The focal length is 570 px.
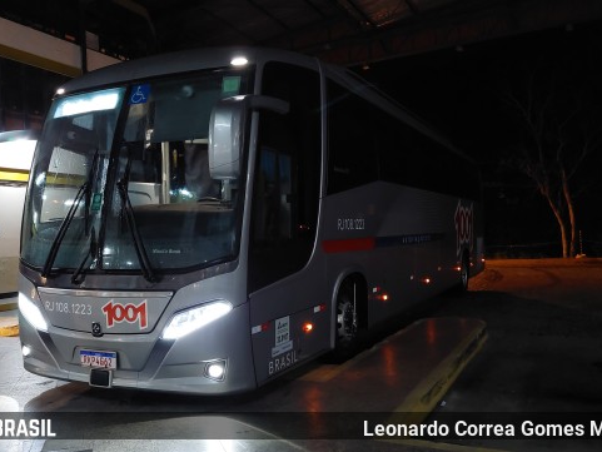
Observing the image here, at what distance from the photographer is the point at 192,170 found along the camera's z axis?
5.28m

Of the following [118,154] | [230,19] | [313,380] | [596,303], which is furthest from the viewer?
[230,19]

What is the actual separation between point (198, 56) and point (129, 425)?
11.2ft

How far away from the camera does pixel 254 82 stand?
5207mm

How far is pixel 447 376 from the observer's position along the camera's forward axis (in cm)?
624

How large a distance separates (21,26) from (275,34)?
7570mm

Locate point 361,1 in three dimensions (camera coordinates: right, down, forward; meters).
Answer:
(1.62, -6.07, 15.69)

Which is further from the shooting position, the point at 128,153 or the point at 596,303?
the point at 596,303

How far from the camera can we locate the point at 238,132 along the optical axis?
451cm

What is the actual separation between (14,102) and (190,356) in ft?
39.1

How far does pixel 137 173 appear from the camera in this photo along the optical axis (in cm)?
521

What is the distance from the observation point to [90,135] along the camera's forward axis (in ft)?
17.9

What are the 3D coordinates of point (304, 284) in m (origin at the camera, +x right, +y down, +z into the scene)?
(0.04, 0.60, 5.88)

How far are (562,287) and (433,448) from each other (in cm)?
1160

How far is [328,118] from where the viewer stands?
6554 millimetres

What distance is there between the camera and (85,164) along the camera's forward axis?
534 centimetres

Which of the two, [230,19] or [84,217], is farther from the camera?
[230,19]

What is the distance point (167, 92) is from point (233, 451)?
3.22 m

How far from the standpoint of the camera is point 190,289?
4.81 m

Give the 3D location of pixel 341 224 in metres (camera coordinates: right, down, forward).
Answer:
(0.46, -0.01, 6.76)

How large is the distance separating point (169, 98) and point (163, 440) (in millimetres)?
3028

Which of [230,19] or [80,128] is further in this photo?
[230,19]

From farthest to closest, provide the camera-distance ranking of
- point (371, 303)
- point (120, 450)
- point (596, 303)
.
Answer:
point (596, 303)
point (371, 303)
point (120, 450)
